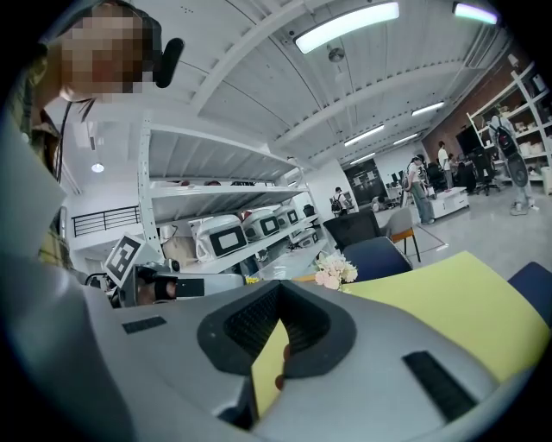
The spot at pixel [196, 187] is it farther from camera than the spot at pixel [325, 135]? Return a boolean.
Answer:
false
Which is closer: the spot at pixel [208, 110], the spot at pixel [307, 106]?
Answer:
spot at pixel [208, 110]
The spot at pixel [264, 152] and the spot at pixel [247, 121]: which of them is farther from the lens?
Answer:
spot at pixel [247, 121]
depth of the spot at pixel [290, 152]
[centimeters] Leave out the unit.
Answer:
356
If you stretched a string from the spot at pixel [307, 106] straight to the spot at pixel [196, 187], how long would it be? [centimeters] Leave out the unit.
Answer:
255
